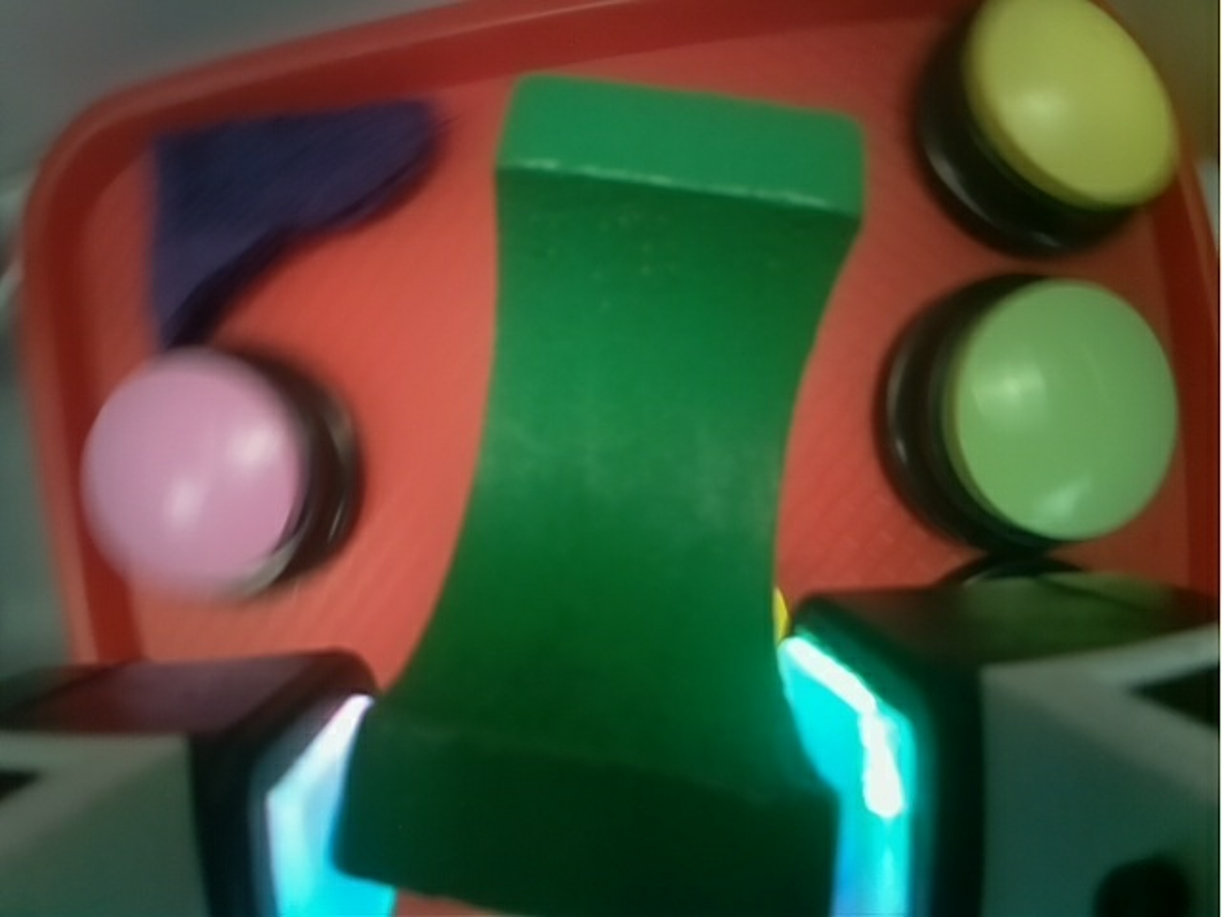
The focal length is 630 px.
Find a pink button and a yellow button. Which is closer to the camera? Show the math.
Pink button: at (193, 476), depth ≈ 18.3 cm
Yellow button: at (1064, 102), depth ≈ 16.2 cm
Compare the depths: 16.2 < 18.3
Answer: yellow button
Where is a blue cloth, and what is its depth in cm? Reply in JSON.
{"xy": [268, 180], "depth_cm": 20.0}
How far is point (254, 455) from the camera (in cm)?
18.4
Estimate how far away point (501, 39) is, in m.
0.201
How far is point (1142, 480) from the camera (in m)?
0.165
